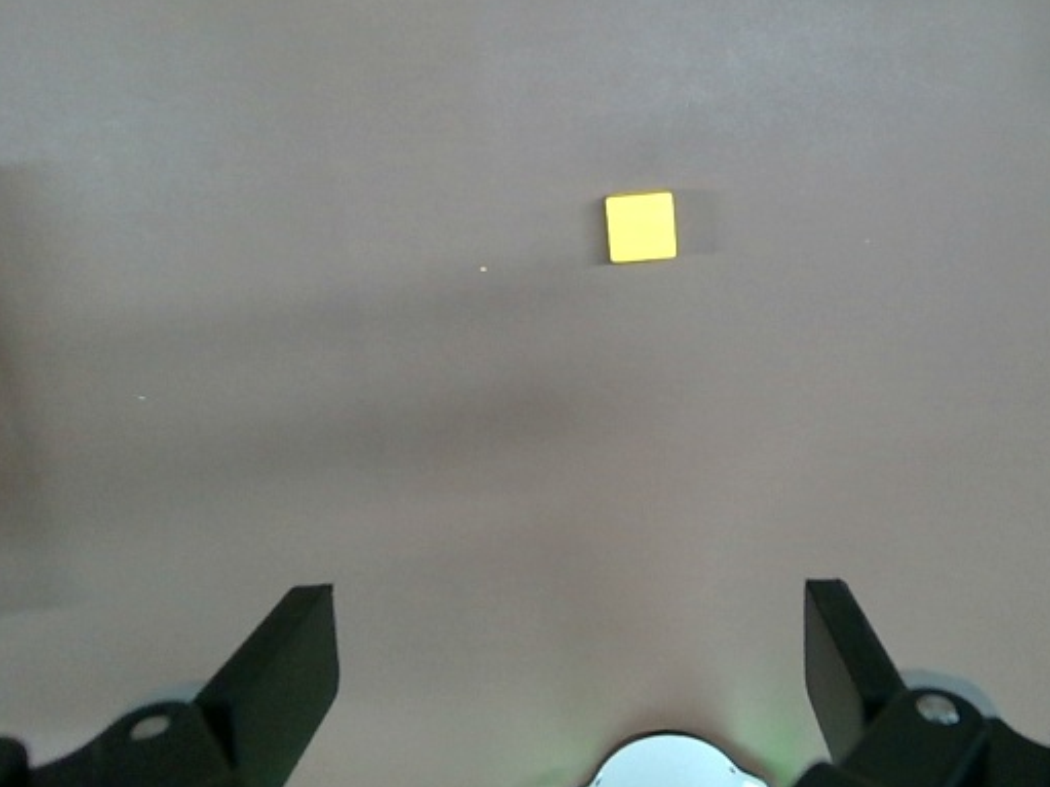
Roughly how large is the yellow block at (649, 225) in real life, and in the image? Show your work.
Actual span ≈ 4.9 cm
Edge pixels: (609, 229), (675, 224)
Span in the image = √((675 − 609)² + (229 − 224)²) = 66 px
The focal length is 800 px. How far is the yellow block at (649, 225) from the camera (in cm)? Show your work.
Distance = focal length × actual span / span in the image = 800 × 4.9 / 66 = 59.4 cm
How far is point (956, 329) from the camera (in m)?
0.657
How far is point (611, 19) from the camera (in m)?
0.611
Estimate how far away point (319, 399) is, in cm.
67.5
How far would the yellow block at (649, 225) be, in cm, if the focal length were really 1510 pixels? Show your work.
Distance = focal length × actual span / span in the image = 1510 × 4.9 / 66 = 112.1 cm
